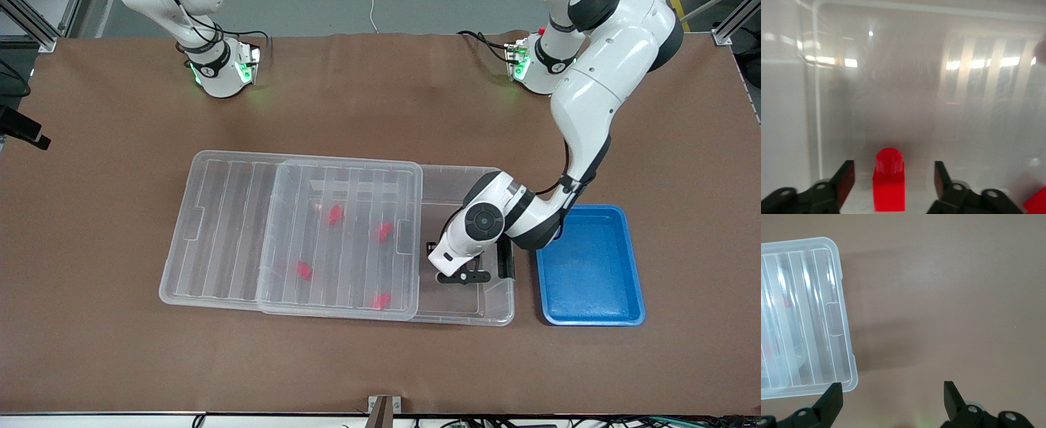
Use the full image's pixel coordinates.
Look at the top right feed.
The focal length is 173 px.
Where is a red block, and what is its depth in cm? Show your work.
Position in the image: (889, 187)
Endpoints: (872, 180), (904, 179)
Apparent span = sqrt((904 - 872)^2 + (180 - 179)^2) = 32 px
Actual span: about 3.0 cm
Distance = focal length * actual span / apparent span = 173 * 3.0 / 32 = 16.2 cm
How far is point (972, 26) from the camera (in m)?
0.164
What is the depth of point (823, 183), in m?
0.113
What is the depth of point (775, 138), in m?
0.186
